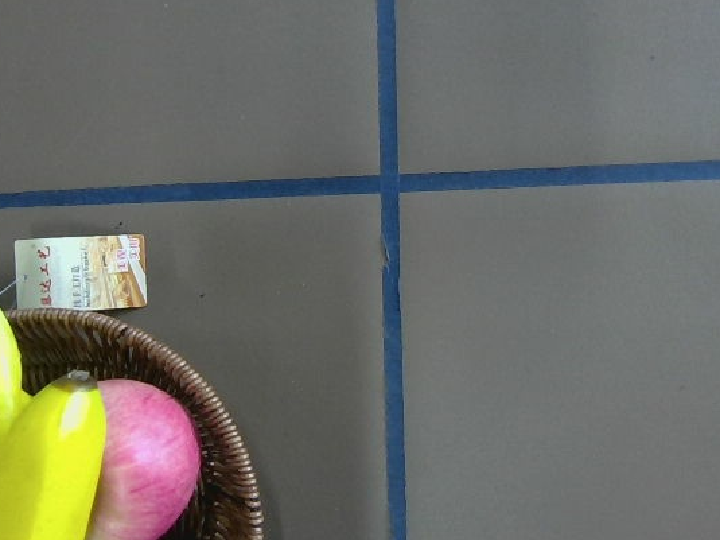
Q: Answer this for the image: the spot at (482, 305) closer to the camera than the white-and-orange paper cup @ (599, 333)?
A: Not visible
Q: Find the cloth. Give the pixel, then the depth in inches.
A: No cloth in view
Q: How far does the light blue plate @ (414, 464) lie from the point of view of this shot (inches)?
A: No light blue plate in view
